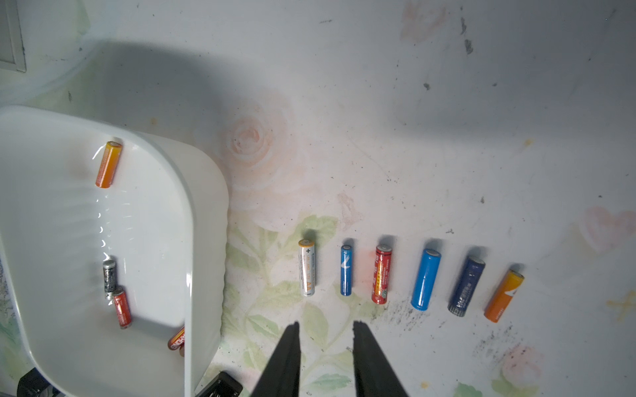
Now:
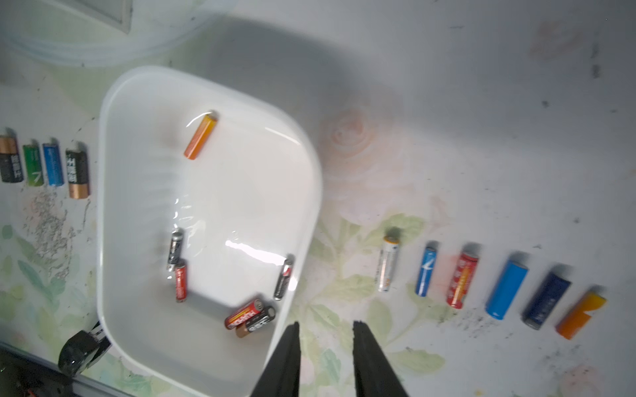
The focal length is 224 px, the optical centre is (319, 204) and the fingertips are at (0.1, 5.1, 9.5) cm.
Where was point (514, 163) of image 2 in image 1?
[410, 151]
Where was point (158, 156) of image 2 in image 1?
[67, 190]
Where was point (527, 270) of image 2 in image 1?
[440, 257]
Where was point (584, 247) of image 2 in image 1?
[496, 227]
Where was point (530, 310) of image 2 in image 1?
[454, 297]
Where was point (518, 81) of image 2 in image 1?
[395, 67]
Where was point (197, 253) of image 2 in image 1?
[132, 278]
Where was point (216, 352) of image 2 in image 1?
[162, 374]
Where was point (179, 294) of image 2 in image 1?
[121, 321]
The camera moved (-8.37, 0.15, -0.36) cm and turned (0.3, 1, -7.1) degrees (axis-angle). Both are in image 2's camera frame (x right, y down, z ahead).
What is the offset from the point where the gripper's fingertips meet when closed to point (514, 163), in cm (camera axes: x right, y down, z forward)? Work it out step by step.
Same point in image 1: (410, 151)
Lens distortion: small
With the camera's turn undone = (410, 151) rotated by (-0.3, -1, 7.1) degrees = (411, 164)
Disparity in x = 411 - 514 = -103 px
Pixels from centre = 411 - 319 = 92 px
Depth = (focal length * move right - pixels from centre * move ahead) / disparity = (224 * (-8.37) - 92 * (-0.36)) / (-103) = (-1874.88 - (-33.12)) / (-103) = -1841.76 / (-103) = 17.9 cm
Right of the camera: about 15.6 cm
Down from the camera: about -3.0 cm
From the fingertips = (right, down, depth) - fingertips = (15.6, -3.0, 17.9) - (0.1, 5.1, 9.5) = (15.5, -8.1, 8.4) cm
Is that point where the fingertips would close? no
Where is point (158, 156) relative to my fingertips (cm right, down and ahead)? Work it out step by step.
Same point in image 1: (67, 190)
Lens distortion: small
With the camera's turn undone = (67, 190) rotated by (-0.3, -1, 7.1) degrees = (62, 159)
Disparity in x = 62 - 158 = -96 px
Pixels from centre = 62 - 319 = -257 px
Depth = (focal length * move right - pixels from centre * move ahead) / disparity = (224 * (-8.37) - (-257) * (-0.36)) / (-96) = (-1874.88 - 92.52) / (-96) = -1967.4 / (-96) = 20.5 cm
Right of the camera: about -14.9 cm
Down from the camera: about -4.1 cm
From the fingertips = (right, down, depth) - fingertips = (-14.9, -4.1, 20.5) - (0.1, 5.1, 9.5) = (-15.0, -9.2, 11.0) cm
Is that point where the fingertips would close? no
